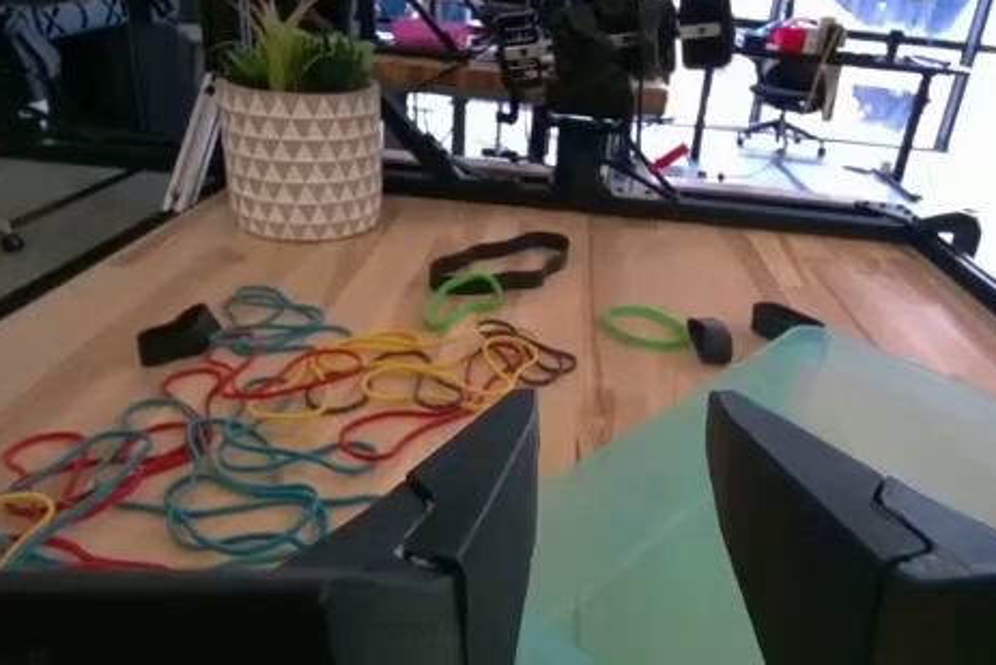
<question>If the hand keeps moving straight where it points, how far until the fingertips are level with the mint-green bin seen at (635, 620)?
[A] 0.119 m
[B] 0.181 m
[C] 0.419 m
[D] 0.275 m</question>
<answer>A</answer>
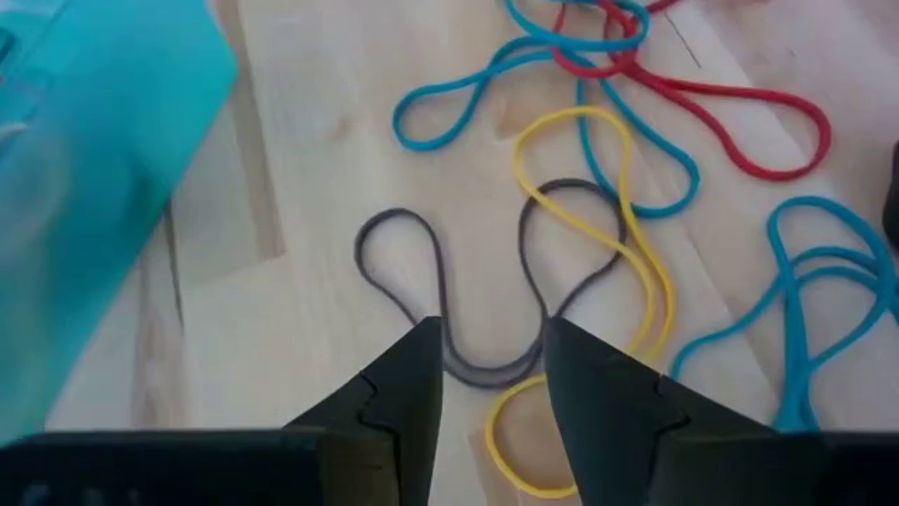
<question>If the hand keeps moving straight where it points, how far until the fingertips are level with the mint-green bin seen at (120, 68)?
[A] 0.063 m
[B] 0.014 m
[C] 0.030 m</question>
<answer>A</answer>
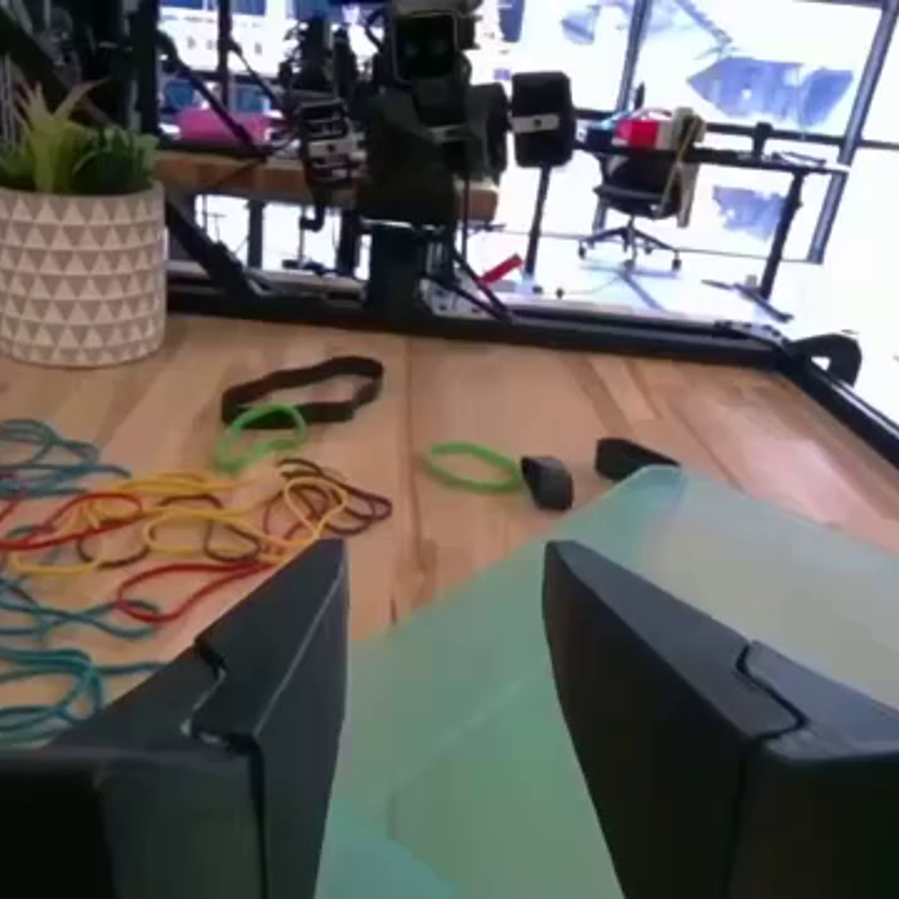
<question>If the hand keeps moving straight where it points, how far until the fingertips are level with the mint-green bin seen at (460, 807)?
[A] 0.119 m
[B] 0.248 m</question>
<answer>A</answer>
